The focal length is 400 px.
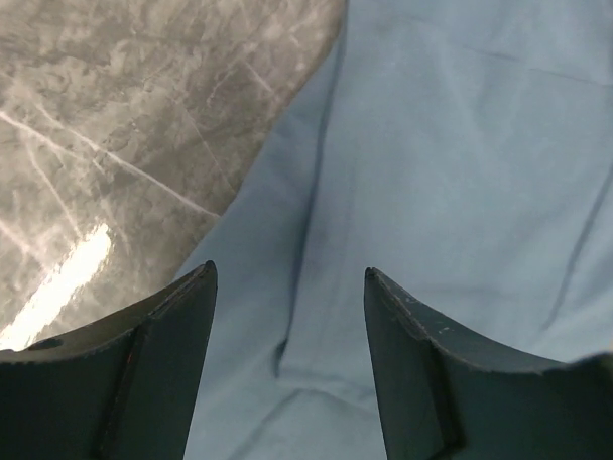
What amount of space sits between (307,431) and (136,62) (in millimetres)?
196

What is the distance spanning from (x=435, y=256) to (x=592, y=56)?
16.1cm

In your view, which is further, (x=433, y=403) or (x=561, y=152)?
(x=561, y=152)

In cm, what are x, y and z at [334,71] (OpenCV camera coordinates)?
(1.3, -7.6, 18.9)

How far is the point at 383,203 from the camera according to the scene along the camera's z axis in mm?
207

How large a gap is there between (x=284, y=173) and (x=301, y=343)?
8.6 cm

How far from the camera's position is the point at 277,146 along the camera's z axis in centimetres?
18.4

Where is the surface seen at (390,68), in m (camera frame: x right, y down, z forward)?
(0.042, -0.082, 0.198)

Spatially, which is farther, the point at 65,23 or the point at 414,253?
the point at 414,253

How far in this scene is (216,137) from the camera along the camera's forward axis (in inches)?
6.92

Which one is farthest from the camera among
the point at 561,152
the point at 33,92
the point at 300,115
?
the point at 561,152

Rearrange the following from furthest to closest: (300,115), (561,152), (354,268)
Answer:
1. (561,152)
2. (354,268)
3. (300,115)

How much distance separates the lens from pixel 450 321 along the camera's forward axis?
94mm

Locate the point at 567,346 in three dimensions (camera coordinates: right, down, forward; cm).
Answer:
(18.0, 8.1, 27.1)

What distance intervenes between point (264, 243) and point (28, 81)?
0.11 metres

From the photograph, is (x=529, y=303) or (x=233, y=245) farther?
(x=529, y=303)

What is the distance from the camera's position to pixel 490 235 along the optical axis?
0.767ft

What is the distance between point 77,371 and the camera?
61 mm

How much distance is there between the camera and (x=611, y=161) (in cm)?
25.9

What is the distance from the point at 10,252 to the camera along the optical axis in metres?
0.16

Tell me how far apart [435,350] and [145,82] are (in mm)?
153

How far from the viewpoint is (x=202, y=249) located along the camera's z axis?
0.582ft

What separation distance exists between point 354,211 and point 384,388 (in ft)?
0.34
